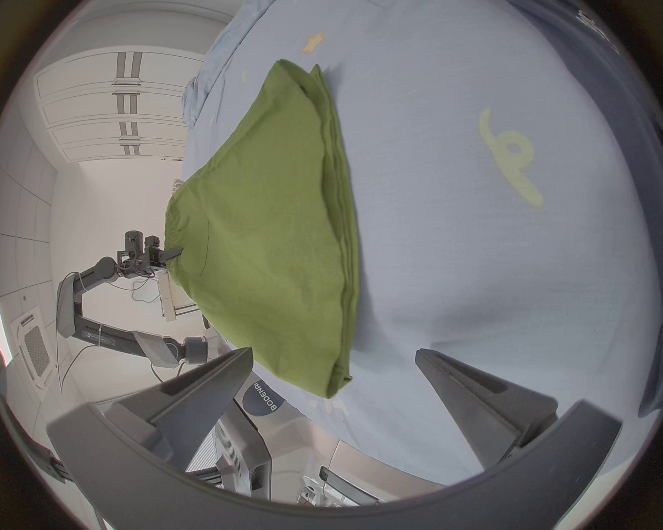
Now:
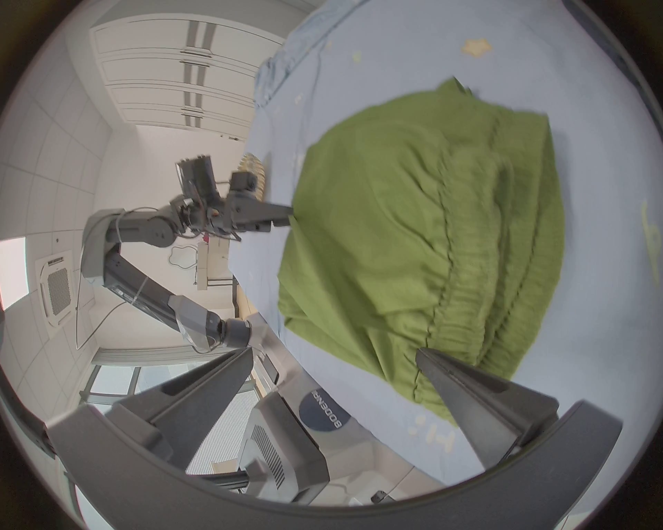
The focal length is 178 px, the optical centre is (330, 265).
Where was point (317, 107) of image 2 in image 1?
[219, 129]
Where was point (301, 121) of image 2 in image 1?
[211, 143]
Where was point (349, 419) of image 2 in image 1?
[283, 402]
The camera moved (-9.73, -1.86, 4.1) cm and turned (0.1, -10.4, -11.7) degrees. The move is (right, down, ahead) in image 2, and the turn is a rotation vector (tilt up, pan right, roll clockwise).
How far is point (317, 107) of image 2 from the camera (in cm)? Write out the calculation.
Match in image 1: (219, 129)
Lens distortion: too large to triangulate
Depth ≈ 28.9 cm
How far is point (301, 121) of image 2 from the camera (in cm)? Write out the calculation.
Match in image 1: (211, 143)
Lens distortion: too large to triangulate
Depth ≈ 33.8 cm
